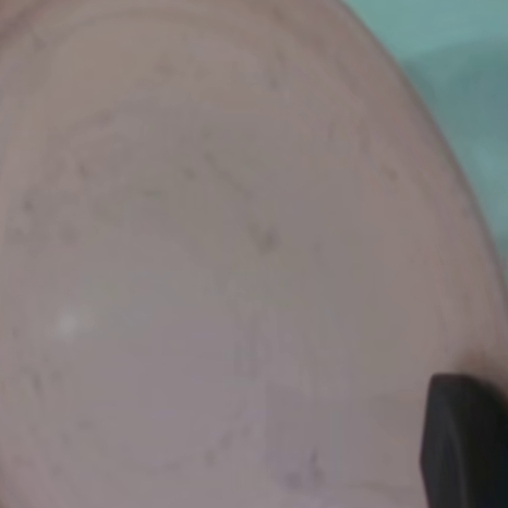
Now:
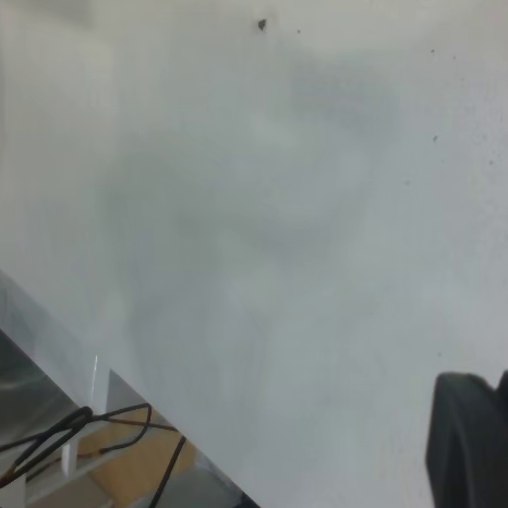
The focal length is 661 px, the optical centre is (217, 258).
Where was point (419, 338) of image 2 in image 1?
out of view
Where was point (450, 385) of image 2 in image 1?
on the gripper
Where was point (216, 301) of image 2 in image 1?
out of view
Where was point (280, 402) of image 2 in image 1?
out of view
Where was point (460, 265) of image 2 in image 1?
out of view
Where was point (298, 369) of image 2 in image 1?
out of view
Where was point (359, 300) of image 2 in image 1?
out of view
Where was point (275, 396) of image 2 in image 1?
out of view
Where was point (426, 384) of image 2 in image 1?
out of view
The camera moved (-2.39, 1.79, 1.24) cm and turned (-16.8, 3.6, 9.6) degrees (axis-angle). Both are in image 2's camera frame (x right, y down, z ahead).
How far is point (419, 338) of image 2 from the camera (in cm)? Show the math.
In image 1: out of view, so can't triangulate
Depth ≈ 25.7 cm
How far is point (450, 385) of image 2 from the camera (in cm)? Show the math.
In image 1: it moves with the camera, so can't triangulate
Depth ≈ 11.9 cm
